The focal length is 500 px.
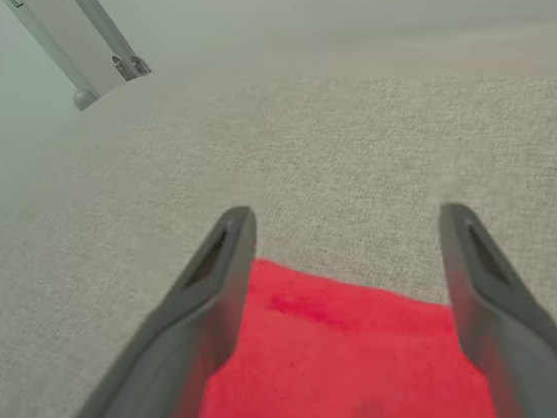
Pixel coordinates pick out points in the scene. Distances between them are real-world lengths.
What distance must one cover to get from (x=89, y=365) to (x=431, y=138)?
230mm

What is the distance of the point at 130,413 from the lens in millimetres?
68

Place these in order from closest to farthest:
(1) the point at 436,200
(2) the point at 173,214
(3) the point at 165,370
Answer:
(3) the point at 165,370 → (1) the point at 436,200 → (2) the point at 173,214

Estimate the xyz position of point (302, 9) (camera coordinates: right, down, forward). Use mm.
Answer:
(39, -318, 780)

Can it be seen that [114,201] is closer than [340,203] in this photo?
No

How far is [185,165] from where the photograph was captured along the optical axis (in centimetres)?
38.8

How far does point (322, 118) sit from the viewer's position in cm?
35.0

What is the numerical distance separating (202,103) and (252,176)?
0.156 m

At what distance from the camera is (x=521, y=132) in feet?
0.834

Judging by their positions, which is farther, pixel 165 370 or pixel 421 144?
pixel 421 144

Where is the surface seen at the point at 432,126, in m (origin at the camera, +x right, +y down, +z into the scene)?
(0.092, -0.049, 0.291)

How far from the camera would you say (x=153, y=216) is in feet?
1.174

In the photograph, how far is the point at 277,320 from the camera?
211mm

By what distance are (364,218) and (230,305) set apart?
0.179 metres

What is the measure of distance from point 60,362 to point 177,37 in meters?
0.813

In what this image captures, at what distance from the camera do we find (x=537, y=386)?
0.217 feet

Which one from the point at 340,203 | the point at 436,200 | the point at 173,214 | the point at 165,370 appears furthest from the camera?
the point at 173,214

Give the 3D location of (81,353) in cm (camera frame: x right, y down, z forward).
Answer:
(-11.1, 8.2, 29.9)

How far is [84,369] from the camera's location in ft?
0.947

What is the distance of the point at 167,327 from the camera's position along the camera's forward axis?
0.081 m

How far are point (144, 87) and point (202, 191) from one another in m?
0.275

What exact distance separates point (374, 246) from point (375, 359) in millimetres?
71
